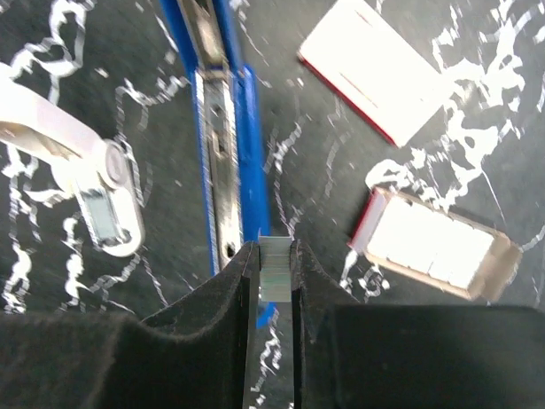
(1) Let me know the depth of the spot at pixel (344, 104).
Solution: It's roughly 20.3 cm from the lens.
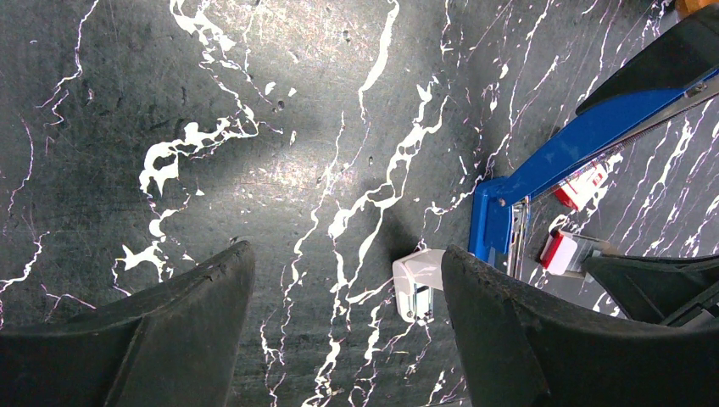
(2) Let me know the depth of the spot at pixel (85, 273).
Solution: It's roughly 18.2 cm from the lens.
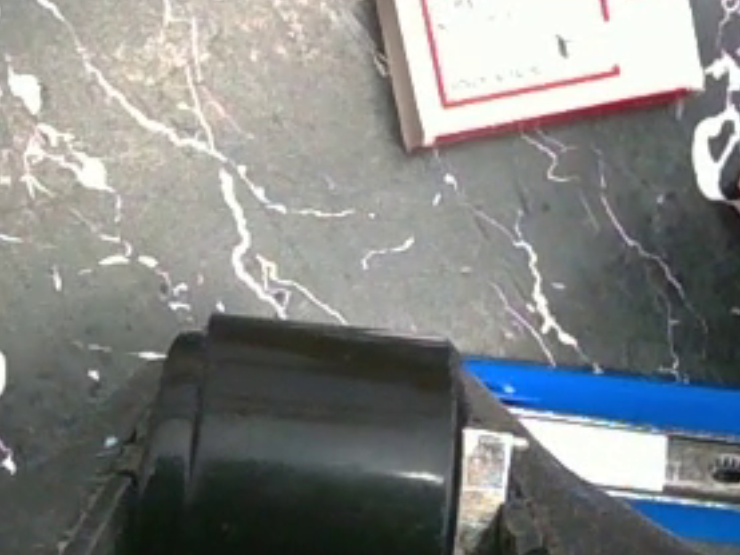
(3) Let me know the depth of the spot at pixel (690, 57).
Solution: It's roughly 26.3 cm from the lens.
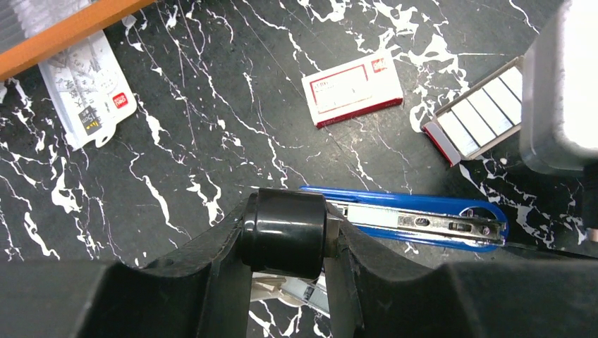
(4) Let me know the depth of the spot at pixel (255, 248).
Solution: It's roughly 11.0 cm from the lens.
